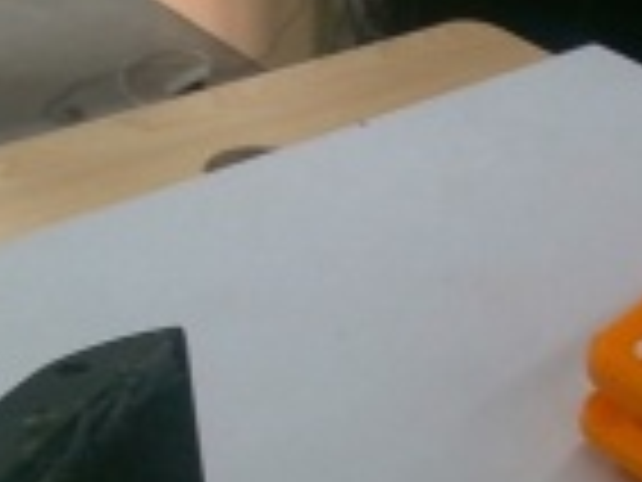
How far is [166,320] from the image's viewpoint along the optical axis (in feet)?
1.250

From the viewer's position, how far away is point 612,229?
44.4cm

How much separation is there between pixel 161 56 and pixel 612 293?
1859 mm

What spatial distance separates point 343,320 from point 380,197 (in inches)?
3.63

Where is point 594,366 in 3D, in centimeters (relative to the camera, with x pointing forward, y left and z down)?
(29.9, -8.5, 3.8)

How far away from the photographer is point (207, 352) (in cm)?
36.7

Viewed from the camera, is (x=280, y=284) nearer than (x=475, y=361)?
No

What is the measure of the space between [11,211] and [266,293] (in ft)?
0.456

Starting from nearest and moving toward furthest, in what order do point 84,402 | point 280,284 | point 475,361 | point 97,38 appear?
point 84,402, point 475,361, point 280,284, point 97,38

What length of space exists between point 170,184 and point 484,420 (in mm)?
222

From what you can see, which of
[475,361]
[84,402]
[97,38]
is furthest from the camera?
[97,38]

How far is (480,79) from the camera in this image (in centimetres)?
61.2

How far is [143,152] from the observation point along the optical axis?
1.716 feet

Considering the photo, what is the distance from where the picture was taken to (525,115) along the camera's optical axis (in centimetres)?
53.1

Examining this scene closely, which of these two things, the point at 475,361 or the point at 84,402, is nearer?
the point at 84,402

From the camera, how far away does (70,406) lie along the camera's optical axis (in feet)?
0.266

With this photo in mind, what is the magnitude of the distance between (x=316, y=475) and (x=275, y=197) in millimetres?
166

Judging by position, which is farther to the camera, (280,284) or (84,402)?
(280,284)

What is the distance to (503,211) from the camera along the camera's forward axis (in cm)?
45.3

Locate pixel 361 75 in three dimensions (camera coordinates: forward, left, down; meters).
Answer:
(0.607, -0.027, -0.097)

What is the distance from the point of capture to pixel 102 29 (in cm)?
226.7

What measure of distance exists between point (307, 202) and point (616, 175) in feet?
0.510

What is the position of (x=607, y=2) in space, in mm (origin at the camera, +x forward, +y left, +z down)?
(1338, -390, -329)
